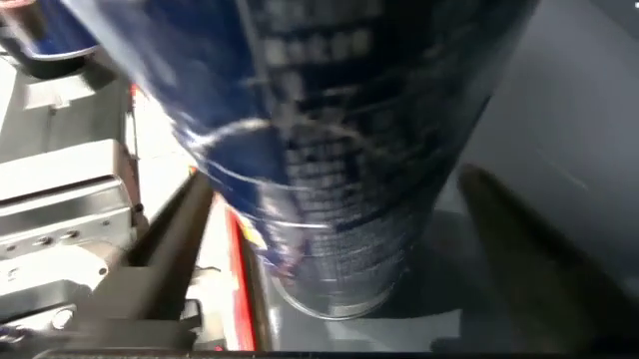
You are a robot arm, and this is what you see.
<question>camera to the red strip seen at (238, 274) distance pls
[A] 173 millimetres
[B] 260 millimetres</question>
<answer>A</answer>
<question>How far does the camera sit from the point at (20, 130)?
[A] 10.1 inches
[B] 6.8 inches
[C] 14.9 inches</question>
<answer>C</answer>
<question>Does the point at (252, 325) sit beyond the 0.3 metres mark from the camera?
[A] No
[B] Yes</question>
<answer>A</answer>
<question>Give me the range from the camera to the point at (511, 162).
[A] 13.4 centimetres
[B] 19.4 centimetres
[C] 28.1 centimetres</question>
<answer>B</answer>
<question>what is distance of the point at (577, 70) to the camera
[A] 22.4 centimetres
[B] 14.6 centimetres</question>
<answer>A</answer>
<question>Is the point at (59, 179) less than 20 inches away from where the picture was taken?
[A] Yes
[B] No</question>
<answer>A</answer>
